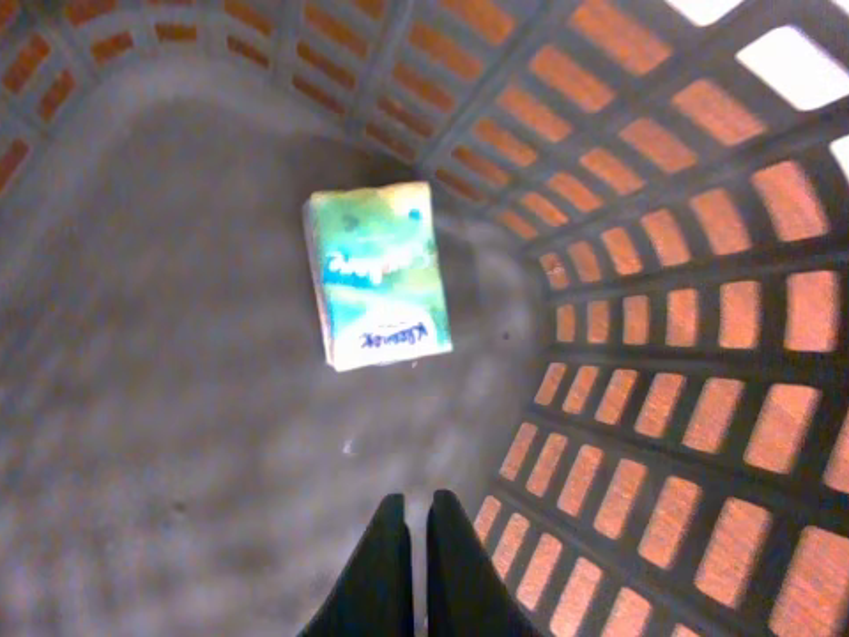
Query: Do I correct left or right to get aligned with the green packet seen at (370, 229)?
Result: Left.
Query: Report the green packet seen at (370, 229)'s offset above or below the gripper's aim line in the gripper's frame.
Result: Up: 4 millimetres.
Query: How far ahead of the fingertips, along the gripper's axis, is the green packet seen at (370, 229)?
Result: Approx. 150 millimetres.
